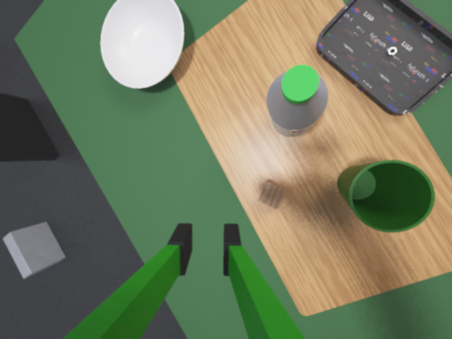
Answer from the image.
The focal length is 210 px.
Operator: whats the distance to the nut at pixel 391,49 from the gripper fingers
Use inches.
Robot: ~14.4 inches
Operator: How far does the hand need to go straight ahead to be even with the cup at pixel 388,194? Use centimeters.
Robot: ~15.3 centimeters
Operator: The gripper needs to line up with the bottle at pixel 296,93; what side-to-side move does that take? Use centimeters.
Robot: 7.2 centimeters to the right
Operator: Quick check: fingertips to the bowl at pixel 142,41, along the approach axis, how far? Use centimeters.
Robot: ~31.2 centimeters
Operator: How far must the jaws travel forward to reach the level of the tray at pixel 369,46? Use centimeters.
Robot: ~20.9 centimeters
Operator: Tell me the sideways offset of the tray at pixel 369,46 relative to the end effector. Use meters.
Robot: 0.221 meters to the right
